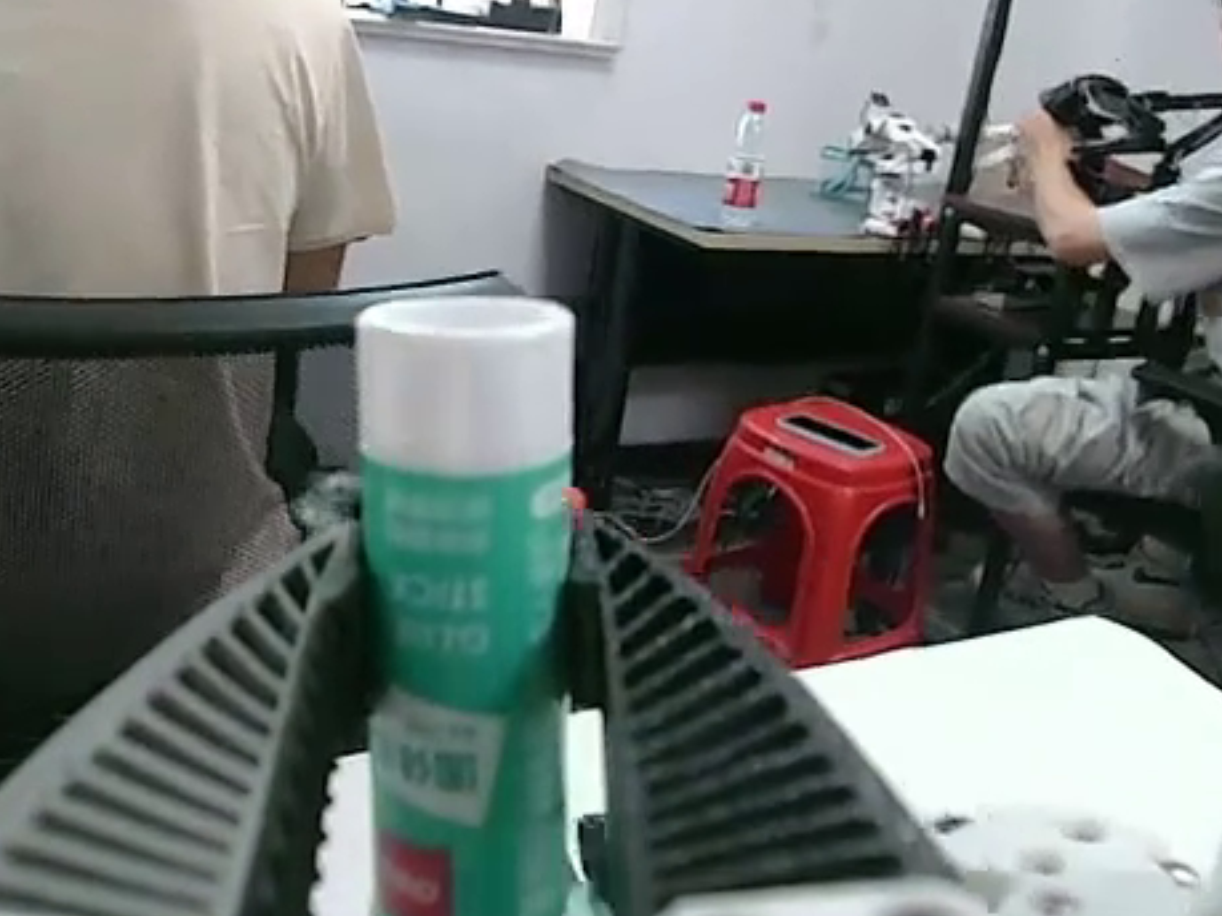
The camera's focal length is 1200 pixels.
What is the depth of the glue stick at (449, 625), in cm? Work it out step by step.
Real size ≈ 1.7 cm
Edges: (382, 625), (557, 625)
Size in the image = 557 - 382 = 175 px
Depth = focal length × real size / size in the image = 1200 × 1.7 / 175 = 11.7 cm
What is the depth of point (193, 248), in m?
0.680
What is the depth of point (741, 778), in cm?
8.9
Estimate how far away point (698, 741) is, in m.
0.093
